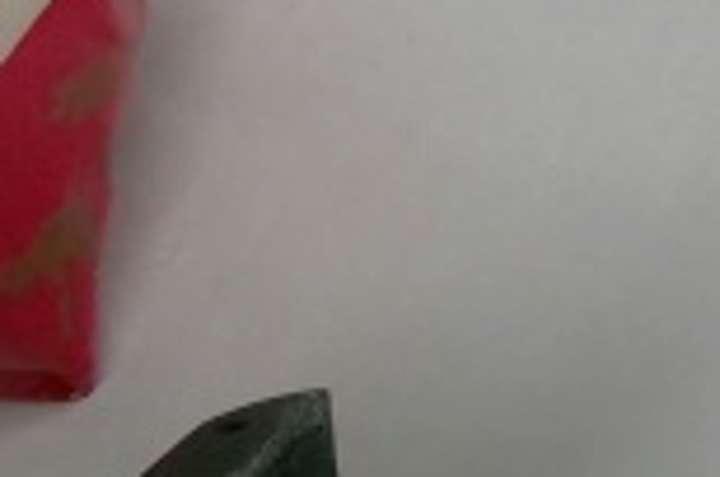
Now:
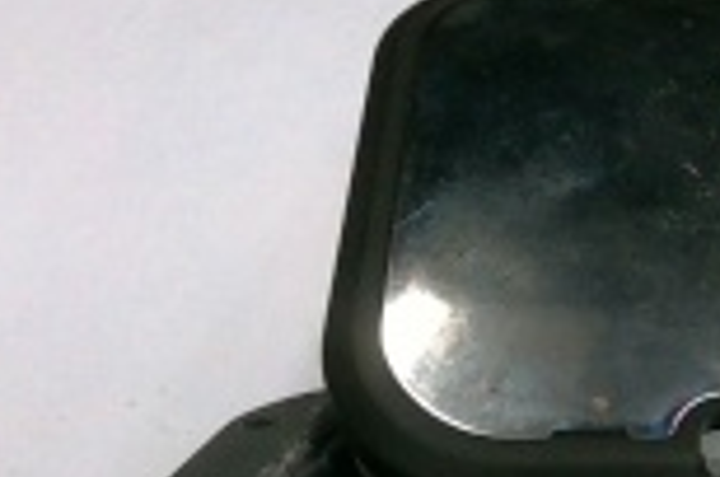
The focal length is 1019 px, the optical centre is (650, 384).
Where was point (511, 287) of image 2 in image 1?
out of view
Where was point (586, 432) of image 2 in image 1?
out of view
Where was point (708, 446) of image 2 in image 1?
out of view
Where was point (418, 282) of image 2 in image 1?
out of view
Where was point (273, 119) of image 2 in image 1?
out of view
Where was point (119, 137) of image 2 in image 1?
out of view
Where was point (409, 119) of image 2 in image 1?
out of view
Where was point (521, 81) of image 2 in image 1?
out of view
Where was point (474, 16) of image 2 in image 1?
out of view
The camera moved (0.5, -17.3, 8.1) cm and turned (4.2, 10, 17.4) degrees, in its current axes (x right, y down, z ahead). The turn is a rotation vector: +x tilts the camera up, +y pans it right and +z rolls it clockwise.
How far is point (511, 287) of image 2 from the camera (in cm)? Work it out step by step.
In image 1: out of view, so can't triangulate
Depth by eye ≈ 7.6 cm
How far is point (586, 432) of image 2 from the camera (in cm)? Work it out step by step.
In image 1: out of view, so can't triangulate
Depth by eye ≈ 6.9 cm
